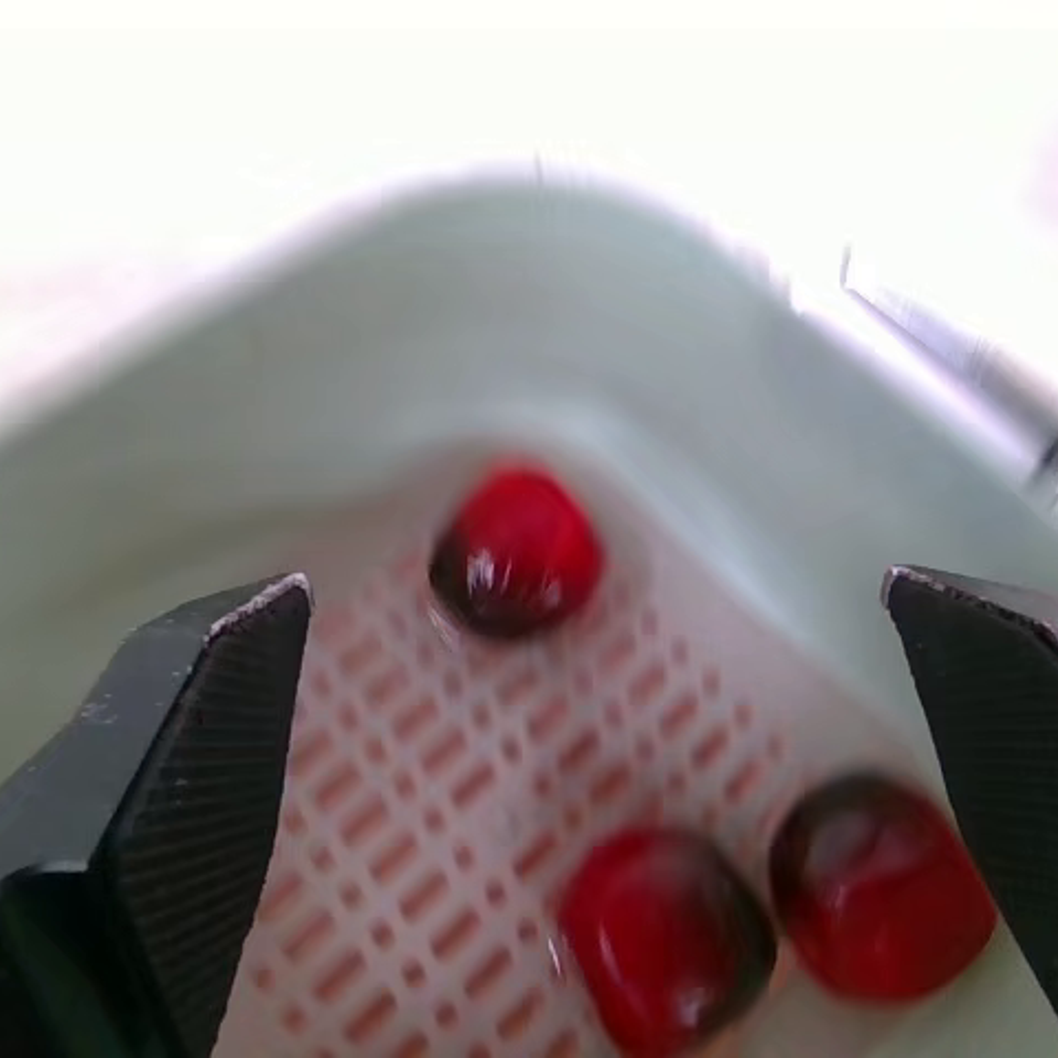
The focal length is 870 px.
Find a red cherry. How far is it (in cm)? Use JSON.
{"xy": [671, 942], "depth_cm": 12.5}
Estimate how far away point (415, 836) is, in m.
0.150
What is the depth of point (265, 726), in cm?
8.3
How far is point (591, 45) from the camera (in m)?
0.266
